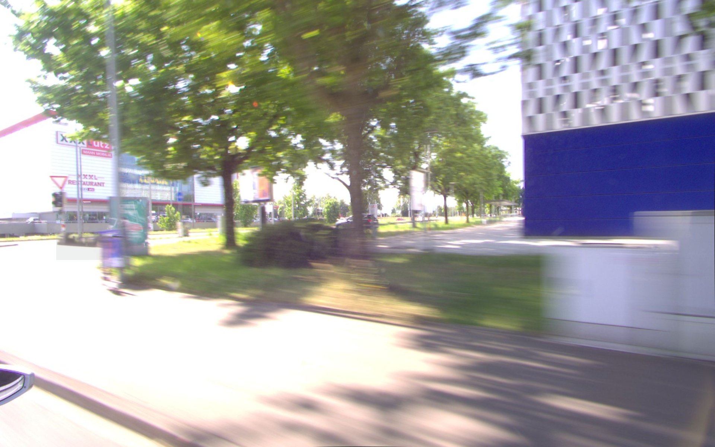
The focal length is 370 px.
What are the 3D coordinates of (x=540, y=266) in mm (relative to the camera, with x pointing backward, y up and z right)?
(-8838, -842, 4417)

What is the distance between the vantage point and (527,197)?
1759cm

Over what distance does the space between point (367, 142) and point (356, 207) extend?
1093 mm

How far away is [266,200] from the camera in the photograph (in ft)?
95.1

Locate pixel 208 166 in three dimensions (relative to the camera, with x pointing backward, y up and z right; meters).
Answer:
(-17.06, 2.87, -6.99)

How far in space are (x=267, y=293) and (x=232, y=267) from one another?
4.05 metres

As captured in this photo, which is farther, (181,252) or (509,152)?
(509,152)

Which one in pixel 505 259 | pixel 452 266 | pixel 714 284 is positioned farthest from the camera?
pixel 505 259

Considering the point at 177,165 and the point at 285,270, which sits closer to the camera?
the point at 285,270

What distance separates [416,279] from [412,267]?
207 centimetres

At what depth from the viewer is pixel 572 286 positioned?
4.03 meters

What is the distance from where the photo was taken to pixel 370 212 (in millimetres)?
6203

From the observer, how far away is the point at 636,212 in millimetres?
15513

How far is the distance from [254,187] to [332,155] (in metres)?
10.2

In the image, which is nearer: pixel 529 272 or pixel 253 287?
pixel 253 287

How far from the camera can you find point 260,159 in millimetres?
16850

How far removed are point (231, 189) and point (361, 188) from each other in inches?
481

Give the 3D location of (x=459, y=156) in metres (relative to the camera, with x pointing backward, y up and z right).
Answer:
(-43.67, 8.53, 12.16)

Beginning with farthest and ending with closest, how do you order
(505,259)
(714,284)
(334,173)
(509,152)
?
1. (509,152)
2. (334,173)
3. (505,259)
4. (714,284)

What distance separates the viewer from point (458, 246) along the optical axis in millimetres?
14912

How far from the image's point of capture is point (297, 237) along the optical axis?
10.6 meters

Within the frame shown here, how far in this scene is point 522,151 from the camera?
17.7m

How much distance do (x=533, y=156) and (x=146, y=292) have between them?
1674 cm
